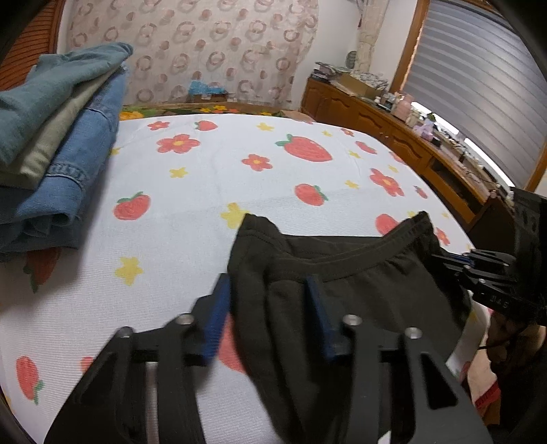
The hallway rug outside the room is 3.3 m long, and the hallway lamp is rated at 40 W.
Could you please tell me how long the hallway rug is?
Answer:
3.3 m long
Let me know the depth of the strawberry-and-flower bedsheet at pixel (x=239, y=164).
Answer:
220 mm
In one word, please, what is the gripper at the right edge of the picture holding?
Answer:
Fabric
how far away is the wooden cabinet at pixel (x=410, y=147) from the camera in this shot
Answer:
1062 mm
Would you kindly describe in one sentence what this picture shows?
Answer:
A dark piece of fabric lies on a surface covered with a strawberry-and-flower cloth, with robot grippers in the foreground and at the right, a stack of folded clothes at the left, and a curtain and wooden cabinet behind.
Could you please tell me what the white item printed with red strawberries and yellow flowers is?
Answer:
It is a patterned cloth spread over a flat surface.
